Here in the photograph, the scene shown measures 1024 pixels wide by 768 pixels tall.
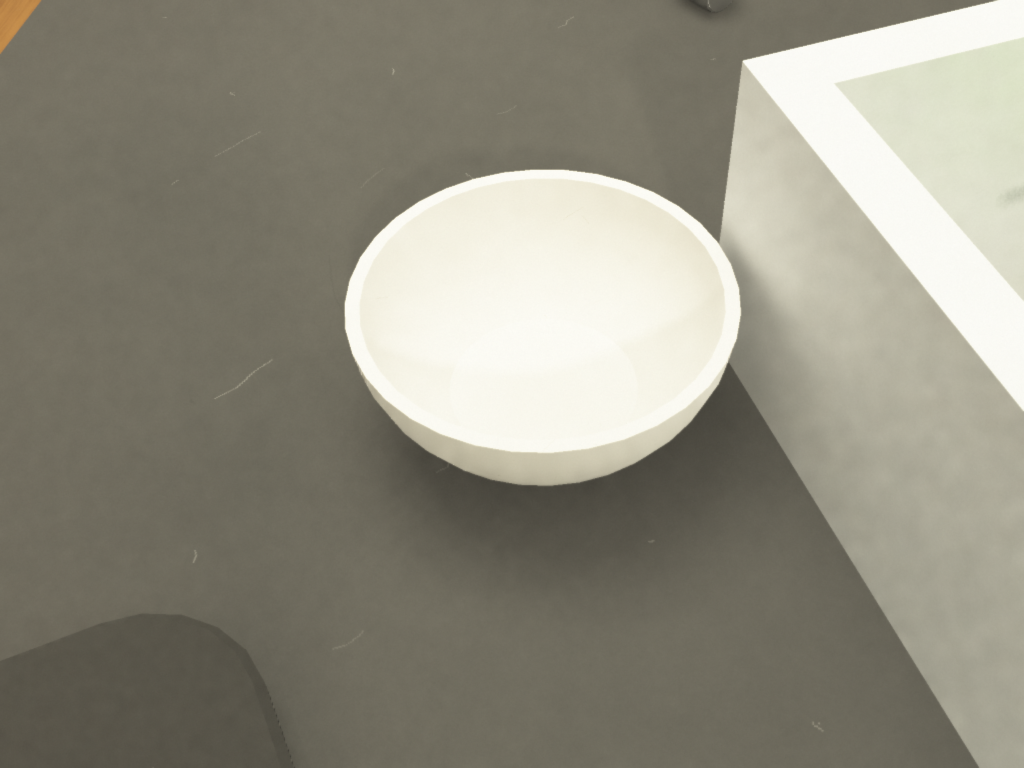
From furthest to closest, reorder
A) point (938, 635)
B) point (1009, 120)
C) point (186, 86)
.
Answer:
1. point (186, 86)
2. point (1009, 120)
3. point (938, 635)

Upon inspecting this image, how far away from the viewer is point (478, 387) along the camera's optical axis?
0.279 meters

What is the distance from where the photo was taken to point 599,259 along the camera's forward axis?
289mm

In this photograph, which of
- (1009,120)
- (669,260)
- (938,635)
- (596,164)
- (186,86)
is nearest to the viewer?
(938,635)

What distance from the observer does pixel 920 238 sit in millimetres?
203

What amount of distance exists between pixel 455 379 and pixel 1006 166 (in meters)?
0.129

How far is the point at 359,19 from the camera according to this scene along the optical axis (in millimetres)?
385

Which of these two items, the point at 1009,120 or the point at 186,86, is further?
the point at 186,86

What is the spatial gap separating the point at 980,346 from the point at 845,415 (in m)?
0.050

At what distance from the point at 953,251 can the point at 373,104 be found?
0.656 ft

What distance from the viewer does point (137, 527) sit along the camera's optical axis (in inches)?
10.31

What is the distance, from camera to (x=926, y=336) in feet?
0.654

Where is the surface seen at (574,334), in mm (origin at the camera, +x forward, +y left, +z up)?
(289, -15, 12)

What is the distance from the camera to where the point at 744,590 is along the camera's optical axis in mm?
247

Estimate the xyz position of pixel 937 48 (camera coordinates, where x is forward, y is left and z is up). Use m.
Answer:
(0.238, -0.082, 0.065)

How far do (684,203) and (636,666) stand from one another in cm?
13.5

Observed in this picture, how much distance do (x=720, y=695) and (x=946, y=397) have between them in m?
0.073

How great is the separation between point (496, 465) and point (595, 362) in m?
0.055

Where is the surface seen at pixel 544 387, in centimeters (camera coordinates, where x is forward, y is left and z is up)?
(27.8, -0.7, -0.1)

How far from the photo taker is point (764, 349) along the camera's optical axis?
26.5 centimetres

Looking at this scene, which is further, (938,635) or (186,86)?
(186,86)

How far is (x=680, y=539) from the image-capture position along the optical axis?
0.838 ft

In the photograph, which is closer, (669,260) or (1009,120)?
(1009,120)
